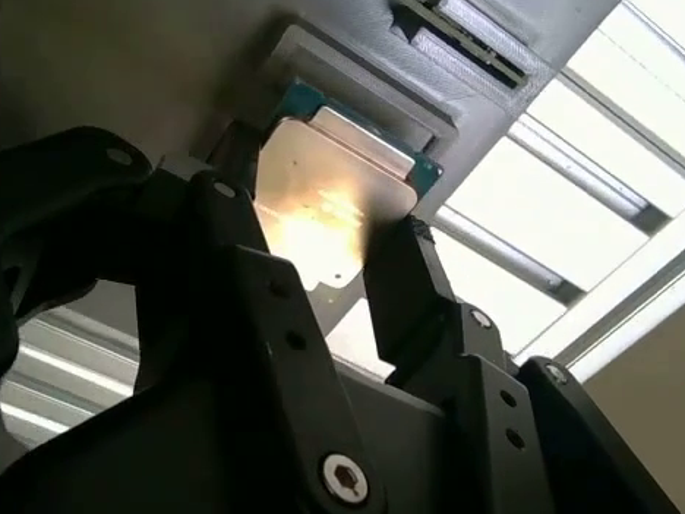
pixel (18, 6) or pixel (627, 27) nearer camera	Pixel (18, 6)
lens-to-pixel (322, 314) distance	8.5 in
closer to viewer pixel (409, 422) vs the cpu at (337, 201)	Pixel (409, 422)
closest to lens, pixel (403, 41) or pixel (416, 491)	Pixel (416, 491)
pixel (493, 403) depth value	3.6 in
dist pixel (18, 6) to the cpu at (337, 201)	4.0 in
